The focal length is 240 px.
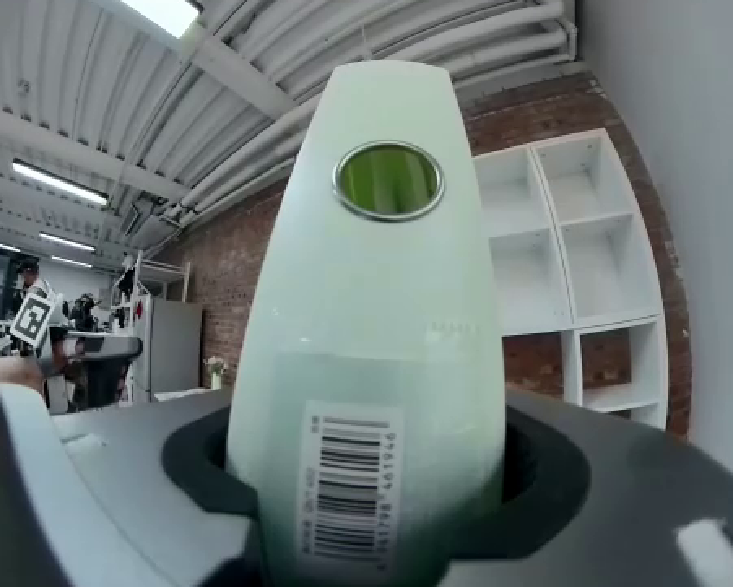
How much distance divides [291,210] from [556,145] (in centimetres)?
99.2

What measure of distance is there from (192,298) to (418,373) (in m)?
3.23

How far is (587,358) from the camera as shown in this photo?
0.77 m

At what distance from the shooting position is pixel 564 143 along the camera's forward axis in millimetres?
609

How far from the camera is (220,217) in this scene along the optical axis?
8.007ft

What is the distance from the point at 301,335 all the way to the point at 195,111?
7.762 feet

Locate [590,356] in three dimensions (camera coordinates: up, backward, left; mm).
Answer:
(-279, -758, -875)

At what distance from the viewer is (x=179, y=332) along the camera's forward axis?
80.36 inches

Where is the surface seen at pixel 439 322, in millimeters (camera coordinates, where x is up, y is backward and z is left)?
(-10, -79, -24)

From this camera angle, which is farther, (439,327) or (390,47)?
(390,47)

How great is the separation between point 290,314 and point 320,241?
2.9 cm

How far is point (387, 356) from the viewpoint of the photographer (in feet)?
0.25

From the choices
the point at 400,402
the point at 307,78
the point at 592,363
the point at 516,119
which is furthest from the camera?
the point at 307,78

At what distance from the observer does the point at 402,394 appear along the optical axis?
2.85 inches

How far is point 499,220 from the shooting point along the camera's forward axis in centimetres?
93.2

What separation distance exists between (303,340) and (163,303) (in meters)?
2.60

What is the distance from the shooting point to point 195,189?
1.90 metres

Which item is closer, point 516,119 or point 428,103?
point 428,103

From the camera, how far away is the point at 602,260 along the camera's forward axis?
2.325 ft

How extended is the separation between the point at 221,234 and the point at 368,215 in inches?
109.90

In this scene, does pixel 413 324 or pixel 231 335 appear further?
pixel 231 335

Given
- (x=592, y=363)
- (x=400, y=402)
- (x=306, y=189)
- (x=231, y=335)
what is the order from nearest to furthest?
(x=400, y=402) < (x=306, y=189) < (x=592, y=363) < (x=231, y=335)

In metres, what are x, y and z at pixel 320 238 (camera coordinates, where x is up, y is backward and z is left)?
(0.021, -0.090, 0.017)
